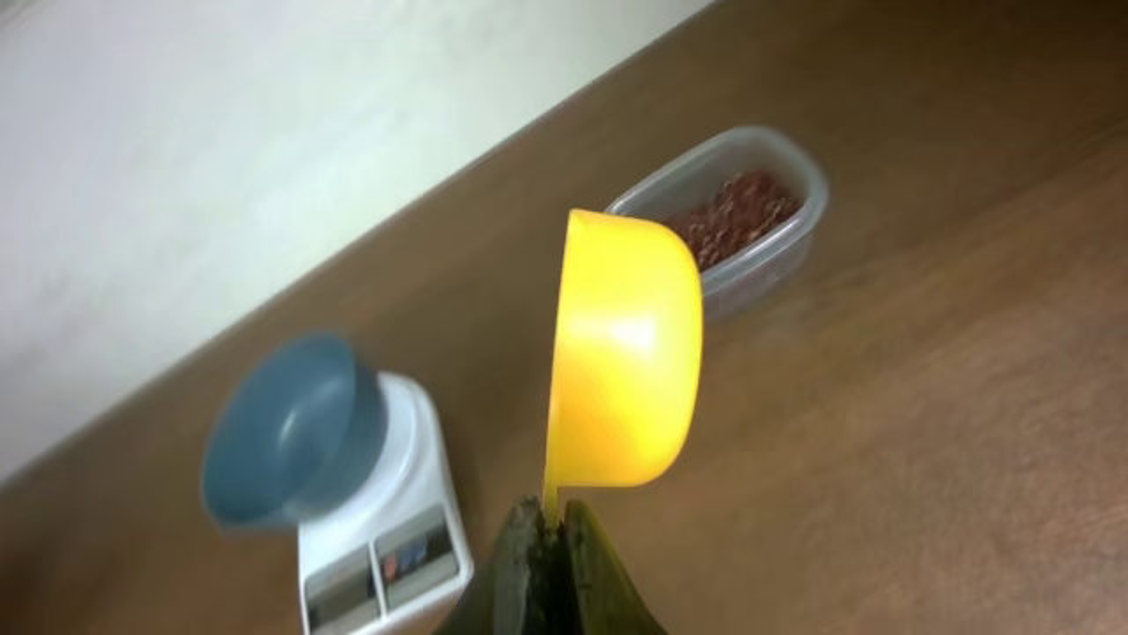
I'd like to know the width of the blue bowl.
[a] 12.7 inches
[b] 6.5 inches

b

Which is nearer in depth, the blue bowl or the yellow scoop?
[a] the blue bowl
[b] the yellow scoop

b

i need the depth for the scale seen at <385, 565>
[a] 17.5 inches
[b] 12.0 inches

a

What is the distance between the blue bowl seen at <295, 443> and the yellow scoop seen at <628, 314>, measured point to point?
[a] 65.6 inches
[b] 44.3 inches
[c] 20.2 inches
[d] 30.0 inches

c

